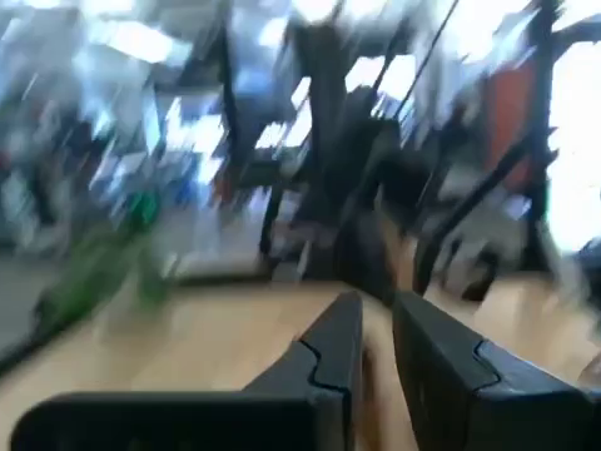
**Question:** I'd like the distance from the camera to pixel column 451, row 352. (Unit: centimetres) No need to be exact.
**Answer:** 7 centimetres

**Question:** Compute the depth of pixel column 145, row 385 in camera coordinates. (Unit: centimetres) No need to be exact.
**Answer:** 46 centimetres

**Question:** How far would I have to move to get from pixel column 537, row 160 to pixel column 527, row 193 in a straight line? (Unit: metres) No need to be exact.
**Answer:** 0.05 metres

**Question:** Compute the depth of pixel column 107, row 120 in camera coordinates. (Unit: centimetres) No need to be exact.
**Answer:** 335 centimetres

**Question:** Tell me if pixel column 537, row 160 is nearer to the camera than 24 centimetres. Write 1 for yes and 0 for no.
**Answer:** 0

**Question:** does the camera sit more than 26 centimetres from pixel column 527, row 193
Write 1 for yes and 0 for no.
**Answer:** 1

